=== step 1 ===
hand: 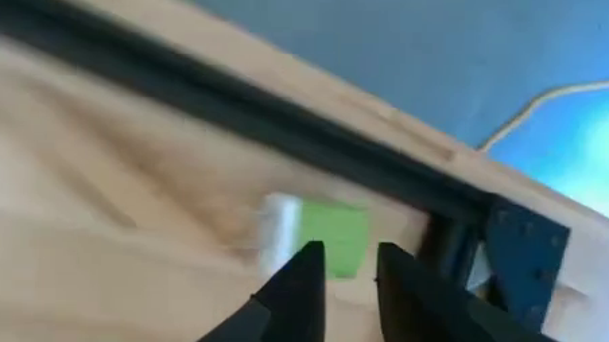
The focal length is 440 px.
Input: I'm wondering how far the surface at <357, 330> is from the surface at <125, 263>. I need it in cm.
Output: 11.7 cm
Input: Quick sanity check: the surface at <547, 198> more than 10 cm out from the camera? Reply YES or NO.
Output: YES
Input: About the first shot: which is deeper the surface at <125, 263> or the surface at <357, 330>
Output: the surface at <357, 330>
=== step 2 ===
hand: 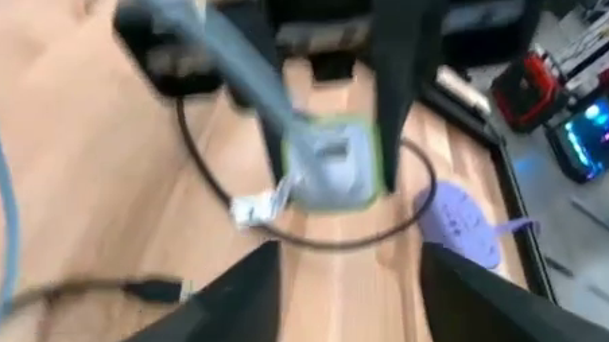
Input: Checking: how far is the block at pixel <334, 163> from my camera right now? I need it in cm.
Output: 14.2 cm
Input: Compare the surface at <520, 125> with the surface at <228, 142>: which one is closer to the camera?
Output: the surface at <228, 142>
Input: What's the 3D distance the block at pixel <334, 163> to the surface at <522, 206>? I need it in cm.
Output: 53.3 cm
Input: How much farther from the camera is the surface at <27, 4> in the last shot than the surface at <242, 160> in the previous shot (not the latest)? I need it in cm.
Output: 14.4 cm
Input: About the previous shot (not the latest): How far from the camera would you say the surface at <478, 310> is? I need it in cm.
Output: 6.9 cm
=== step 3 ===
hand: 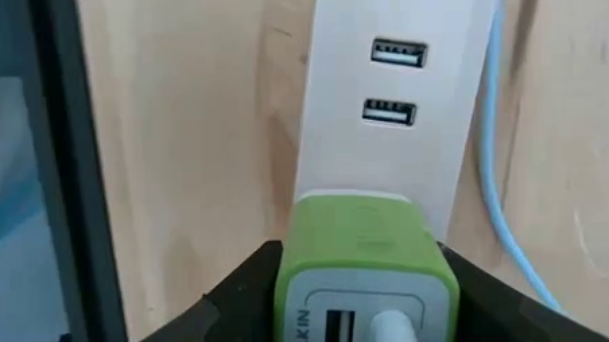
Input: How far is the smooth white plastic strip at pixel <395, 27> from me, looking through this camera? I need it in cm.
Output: 9.4 cm
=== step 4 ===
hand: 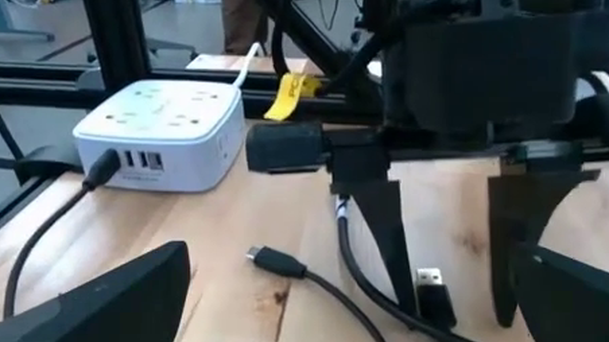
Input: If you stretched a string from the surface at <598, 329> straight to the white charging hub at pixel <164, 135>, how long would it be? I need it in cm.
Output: 25.8 cm
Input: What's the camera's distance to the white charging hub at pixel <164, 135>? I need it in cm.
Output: 28.5 cm
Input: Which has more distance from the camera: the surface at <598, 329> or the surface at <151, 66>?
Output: the surface at <151, 66>
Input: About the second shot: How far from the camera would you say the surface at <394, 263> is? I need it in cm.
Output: 39.9 cm
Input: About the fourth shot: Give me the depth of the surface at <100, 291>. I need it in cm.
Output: 7.5 cm
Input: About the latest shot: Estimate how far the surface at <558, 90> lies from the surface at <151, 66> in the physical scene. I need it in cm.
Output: 36.6 cm
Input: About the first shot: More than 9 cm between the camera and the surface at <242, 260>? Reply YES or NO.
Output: YES
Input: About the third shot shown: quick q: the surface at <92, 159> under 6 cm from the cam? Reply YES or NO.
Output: NO
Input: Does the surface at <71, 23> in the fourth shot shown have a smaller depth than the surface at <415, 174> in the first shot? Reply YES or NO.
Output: NO
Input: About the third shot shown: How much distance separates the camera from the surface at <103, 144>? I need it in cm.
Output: 13.5 cm
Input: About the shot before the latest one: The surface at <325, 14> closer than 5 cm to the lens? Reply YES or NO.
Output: NO
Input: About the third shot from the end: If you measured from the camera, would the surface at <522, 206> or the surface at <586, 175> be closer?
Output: the surface at <522, 206>
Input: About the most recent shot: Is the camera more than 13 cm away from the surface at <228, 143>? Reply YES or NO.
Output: YES
